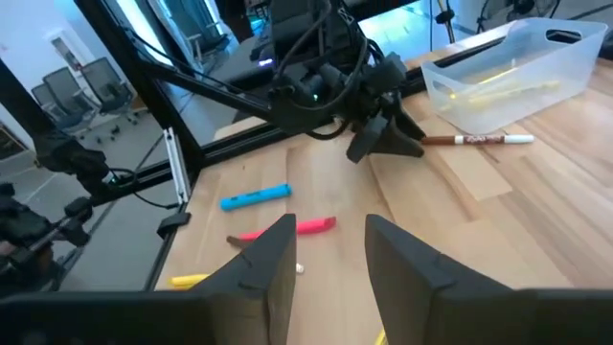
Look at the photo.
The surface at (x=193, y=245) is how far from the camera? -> around 461 mm
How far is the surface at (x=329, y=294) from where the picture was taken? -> around 319 mm
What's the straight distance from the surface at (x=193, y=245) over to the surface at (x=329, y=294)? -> around 237 mm
